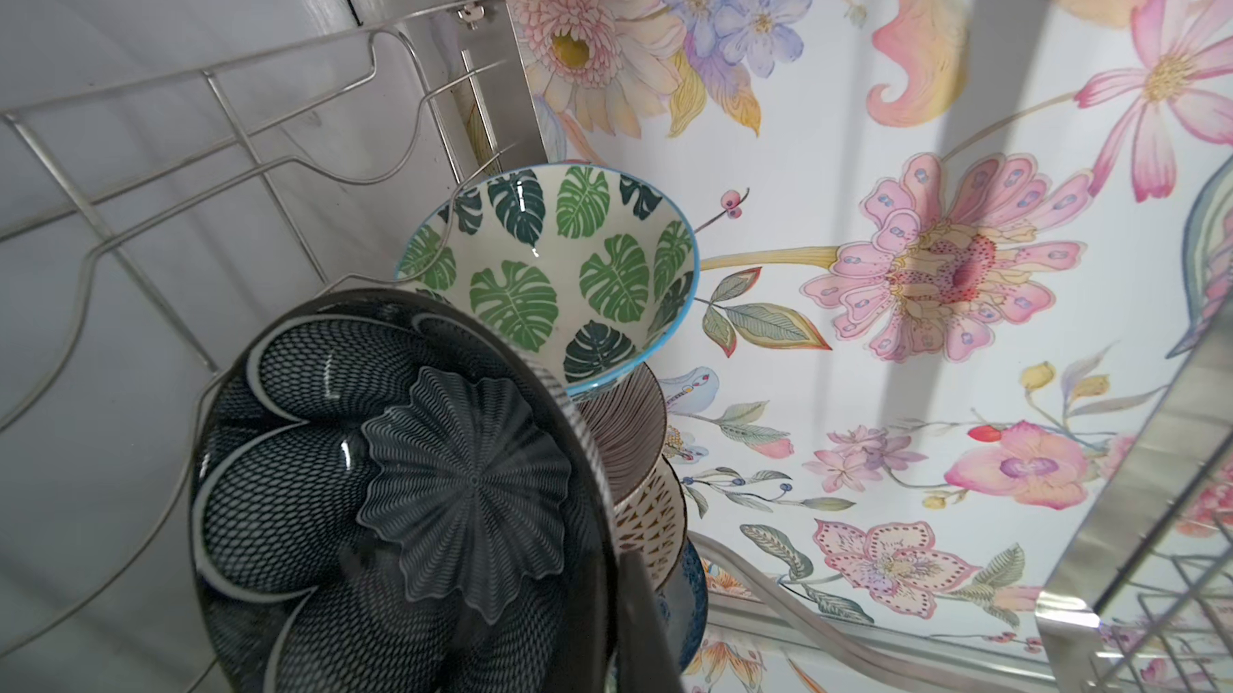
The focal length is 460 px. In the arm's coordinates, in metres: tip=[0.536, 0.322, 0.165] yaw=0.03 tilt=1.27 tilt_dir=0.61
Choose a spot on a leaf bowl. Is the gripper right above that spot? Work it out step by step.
Leaf bowl: at (565, 259)
Going straight down, the gripper lands at: (314, 535)
Offset right in the picture ≈ 0.096 m
Offset up in the picture ≈ 0.087 m
Picture right, in the arm's axes = (cos(yaw), sin(yaw)) = (cos(0.03), sin(0.03)) = (1.000, 0.030)
Picture up, in the arm's axes = (-sin(yaw), cos(yaw)) = (-0.030, 1.000)
Move = offset right × picture right + offset up × picture up = 0.096 × (1.000, 0.030) + 0.087 × (-0.030, 1.000) = (0.093, 0.090) m
Target = tip + move = (0.536, 0.322) + (0.093, 0.090) = (0.629, 0.412) m
Length of the move = √(0.093² + 0.090²) = 0.129 m
Lined up (within 0.02 m)? 0.129 ≥ 0.02, so no
